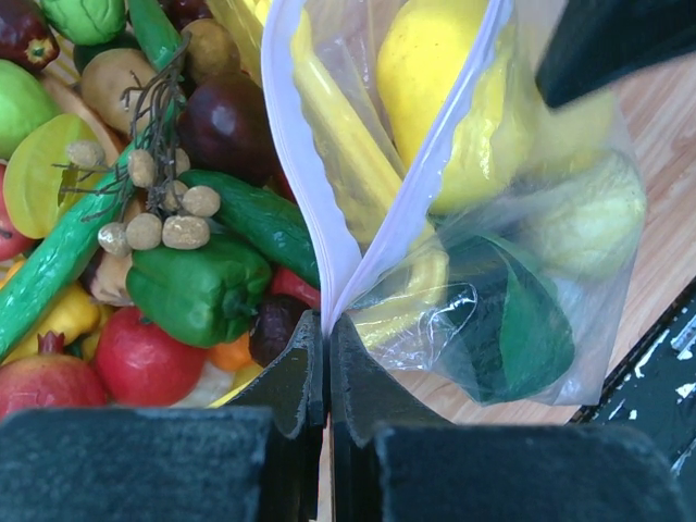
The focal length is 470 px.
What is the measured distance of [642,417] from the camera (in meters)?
0.37

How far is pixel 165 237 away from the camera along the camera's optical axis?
0.927 ft

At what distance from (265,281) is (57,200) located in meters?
0.15

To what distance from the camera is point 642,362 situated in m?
0.38

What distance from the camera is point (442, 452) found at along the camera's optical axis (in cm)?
3.3

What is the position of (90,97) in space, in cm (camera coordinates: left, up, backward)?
(20.4, 13.0, -36.5)

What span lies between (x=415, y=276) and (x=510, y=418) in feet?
0.86

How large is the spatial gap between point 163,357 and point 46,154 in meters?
0.16

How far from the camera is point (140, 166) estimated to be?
28.3 centimetres

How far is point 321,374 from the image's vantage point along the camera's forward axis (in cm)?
9.8

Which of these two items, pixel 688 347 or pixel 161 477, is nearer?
pixel 161 477

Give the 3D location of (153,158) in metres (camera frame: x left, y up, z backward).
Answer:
(0.123, 0.065, -0.293)

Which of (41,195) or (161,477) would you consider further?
(41,195)

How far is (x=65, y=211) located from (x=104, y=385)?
0.399 feet

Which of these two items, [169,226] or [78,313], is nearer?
[169,226]

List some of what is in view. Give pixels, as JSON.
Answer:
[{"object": "zipper", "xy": [298, 163]}]

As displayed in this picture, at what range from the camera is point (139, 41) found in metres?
0.36

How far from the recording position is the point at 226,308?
0.957ft
